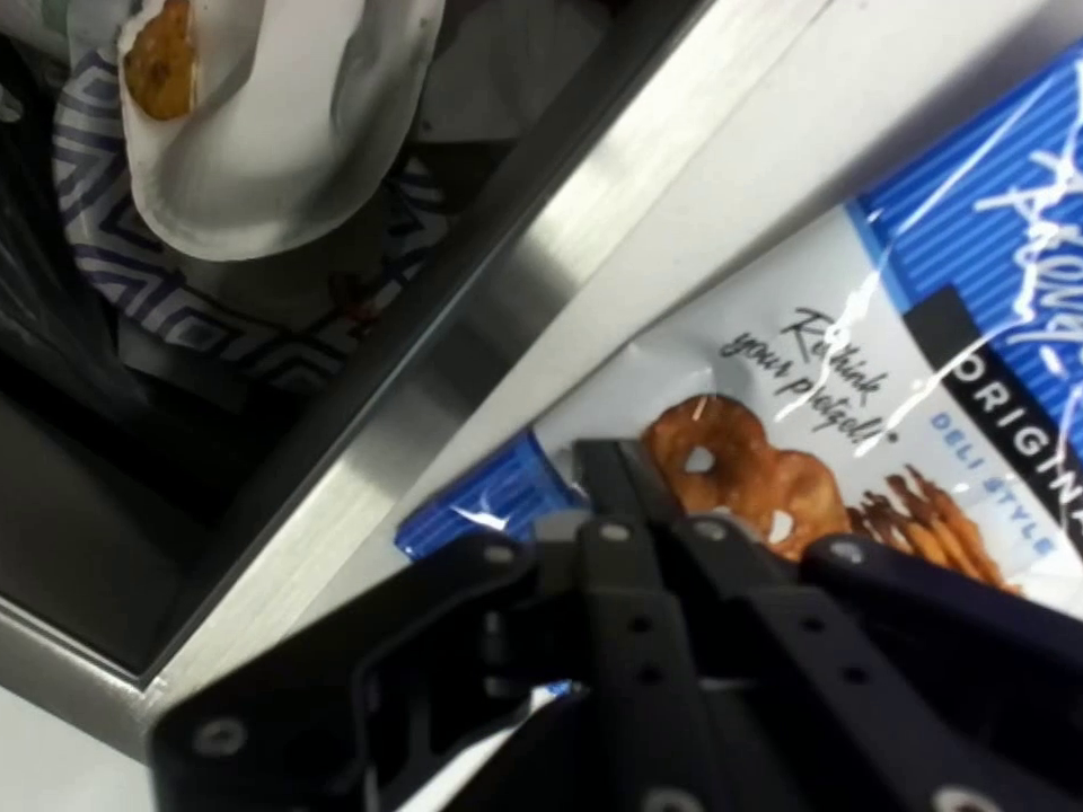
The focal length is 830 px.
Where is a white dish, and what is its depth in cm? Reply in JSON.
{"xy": [256, 170], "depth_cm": 28.1}
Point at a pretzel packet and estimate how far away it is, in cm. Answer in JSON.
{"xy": [908, 390], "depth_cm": 16.0}
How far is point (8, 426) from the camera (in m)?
0.236
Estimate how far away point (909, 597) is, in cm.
11.0
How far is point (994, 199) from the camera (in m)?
0.149
